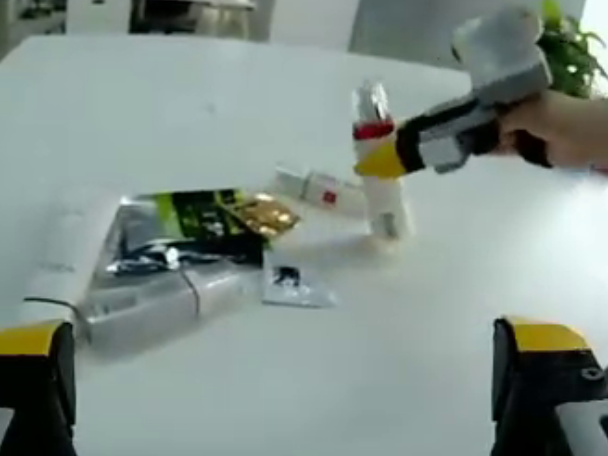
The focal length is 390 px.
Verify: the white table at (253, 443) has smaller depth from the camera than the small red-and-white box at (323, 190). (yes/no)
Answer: yes
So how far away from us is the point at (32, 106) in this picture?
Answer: 480 mm
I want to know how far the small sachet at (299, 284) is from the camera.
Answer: 332 mm
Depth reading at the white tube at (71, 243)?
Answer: 268 mm
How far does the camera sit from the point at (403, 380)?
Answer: 273 mm
